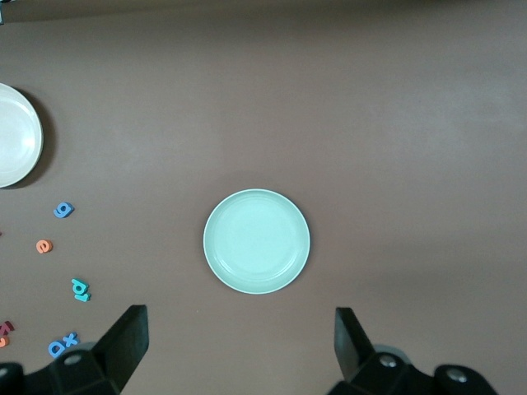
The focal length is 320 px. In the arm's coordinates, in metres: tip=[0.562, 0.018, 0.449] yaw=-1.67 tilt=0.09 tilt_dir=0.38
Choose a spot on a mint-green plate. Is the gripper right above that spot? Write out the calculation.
Mint-green plate: at (257, 232)
Where the gripper would land: (267, 221)
Error right in the picture ≈ -0.019 m
Error up in the picture ≈ -0.021 m
Picture right, in the arm's axes = (cos(yaw), sin(yaw)) = (cos(-1.67), sin(-1.67)) = (-0.099, -0.995)
Picture up, in the arm's axes = (-sin(yaw), cos(yaw)) = (0.995, -0.099)
Move = error right × picture right + error up × picture up = -0.019 × (-0.099, -0.995) + (-0.021) × (0.995, -0.099) = (-0.019, 0.021) m
Goal = tip + move = (0.562, 0.018) + (-0.019, 0.021) = (0.543, 0.039) m
Distance to move = √((-0.019)² + 0.021²) = 0.028 m
Lined up (within 0.02 m)? 0.028 ≥ 0.02, so no
